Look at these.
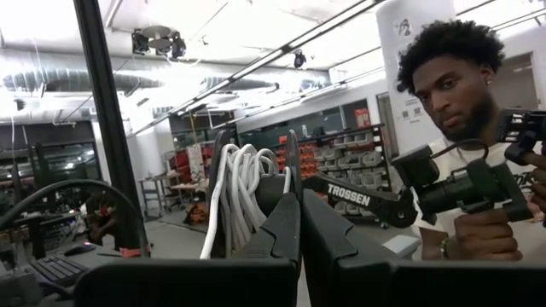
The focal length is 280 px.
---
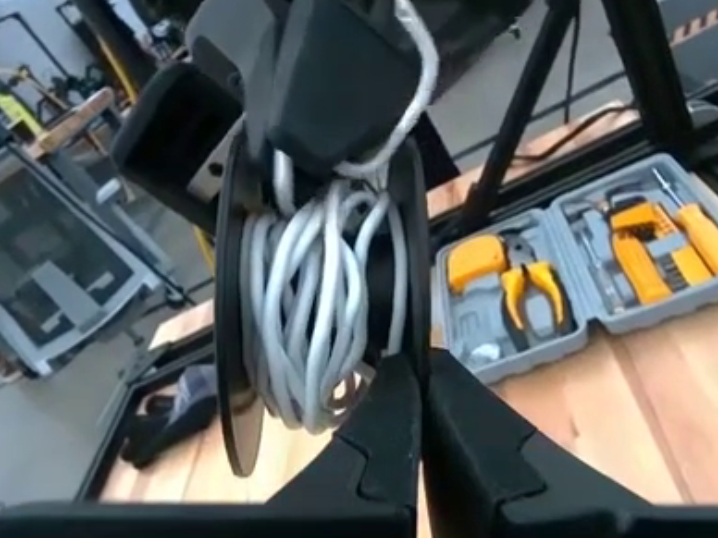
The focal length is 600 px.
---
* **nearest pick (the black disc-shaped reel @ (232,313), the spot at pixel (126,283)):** The black disc-shaped reel @ (232,313)
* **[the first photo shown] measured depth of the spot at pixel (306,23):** 4.11 m
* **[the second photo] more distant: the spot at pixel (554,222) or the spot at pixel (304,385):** The spot at pixel (554,222)
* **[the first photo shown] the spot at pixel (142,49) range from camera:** 3.55 m
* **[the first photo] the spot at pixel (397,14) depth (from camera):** 2.56 m
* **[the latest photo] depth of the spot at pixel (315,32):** 0.11 m
